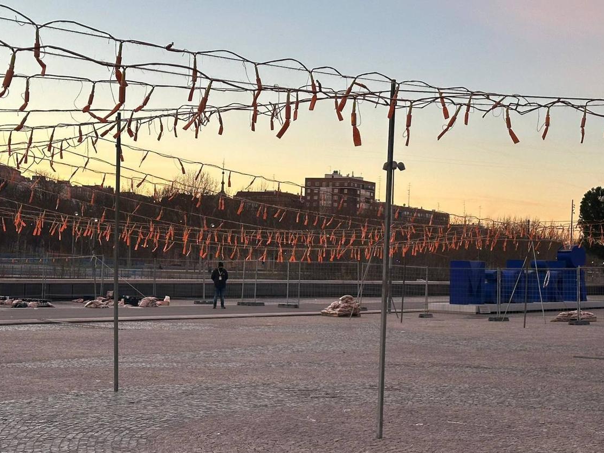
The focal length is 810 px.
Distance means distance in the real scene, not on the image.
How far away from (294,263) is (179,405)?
3826cm

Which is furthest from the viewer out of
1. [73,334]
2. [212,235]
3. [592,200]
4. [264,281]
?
[592,200]

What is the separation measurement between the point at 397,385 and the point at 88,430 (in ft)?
16.2

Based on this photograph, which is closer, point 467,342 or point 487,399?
point 487,399

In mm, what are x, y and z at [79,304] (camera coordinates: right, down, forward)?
(-8643, 3021, 31564)

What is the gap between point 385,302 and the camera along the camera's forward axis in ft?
24.6

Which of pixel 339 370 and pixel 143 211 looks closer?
pixel 339 370

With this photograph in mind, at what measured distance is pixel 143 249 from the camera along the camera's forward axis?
7766 centimetres

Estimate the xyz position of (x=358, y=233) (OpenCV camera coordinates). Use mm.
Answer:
(4713, 564, 68053)

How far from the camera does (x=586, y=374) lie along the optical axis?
13413mm

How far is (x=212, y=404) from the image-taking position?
9.66 m

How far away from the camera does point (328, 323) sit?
2434cm

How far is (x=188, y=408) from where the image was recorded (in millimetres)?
9370

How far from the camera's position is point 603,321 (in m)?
28.5

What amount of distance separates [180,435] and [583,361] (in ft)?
32.3

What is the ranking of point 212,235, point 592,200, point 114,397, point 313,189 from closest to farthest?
point 114,397 → point 313,189 → point 212,235 → point 592,200

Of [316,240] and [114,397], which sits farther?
[316,240]

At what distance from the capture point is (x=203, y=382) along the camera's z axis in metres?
11.5

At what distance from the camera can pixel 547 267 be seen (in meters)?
35.8

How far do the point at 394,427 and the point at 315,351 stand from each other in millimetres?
7668

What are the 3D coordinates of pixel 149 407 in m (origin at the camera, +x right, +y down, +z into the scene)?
(-1.75, 2.08, 9.36)

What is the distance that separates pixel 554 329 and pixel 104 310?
14.4m

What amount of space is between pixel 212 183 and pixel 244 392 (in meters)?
69.0
